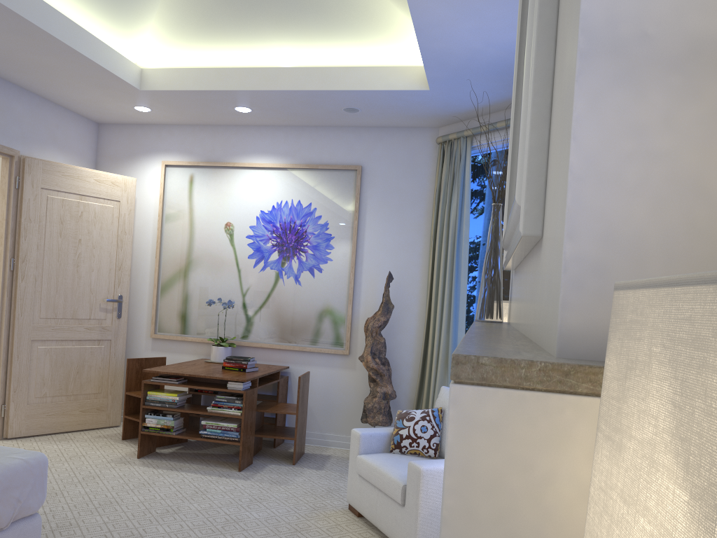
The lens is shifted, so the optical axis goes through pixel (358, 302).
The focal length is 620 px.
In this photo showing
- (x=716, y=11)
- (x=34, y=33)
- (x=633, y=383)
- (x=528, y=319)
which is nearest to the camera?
(x=633, y=383)

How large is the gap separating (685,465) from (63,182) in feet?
16.4

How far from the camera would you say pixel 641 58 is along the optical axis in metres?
0.61

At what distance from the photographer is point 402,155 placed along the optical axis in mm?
4737

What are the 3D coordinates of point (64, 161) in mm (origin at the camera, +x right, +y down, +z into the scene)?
(-2311, -1105, 4867)

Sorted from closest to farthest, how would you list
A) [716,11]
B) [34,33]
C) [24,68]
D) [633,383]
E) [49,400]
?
1. [633,383]
2. [716,11]
3. [34,33]
4. [24,68]
5. [49,400]

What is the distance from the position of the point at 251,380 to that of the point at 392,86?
2.14 metres

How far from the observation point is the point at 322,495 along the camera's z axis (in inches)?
144

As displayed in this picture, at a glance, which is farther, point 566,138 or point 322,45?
point 322,45

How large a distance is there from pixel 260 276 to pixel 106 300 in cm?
120

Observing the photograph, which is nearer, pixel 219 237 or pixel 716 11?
pixel 716 11

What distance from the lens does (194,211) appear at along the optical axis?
507cm

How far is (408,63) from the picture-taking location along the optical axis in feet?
13.2

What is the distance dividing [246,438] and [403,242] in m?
1.85

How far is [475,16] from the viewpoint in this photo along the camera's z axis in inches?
112

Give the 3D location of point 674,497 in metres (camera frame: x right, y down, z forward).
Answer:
(0.16, 0.10, 0.31)

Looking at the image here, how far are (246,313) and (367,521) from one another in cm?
221

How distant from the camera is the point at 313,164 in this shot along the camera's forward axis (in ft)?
15.9

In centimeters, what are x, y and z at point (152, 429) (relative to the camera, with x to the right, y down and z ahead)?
(-138, 85, 415)

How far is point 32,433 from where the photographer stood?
4531 millimetres

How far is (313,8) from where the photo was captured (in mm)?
3794

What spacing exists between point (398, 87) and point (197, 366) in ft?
7.88

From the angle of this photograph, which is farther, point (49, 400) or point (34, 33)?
point (49, 400)
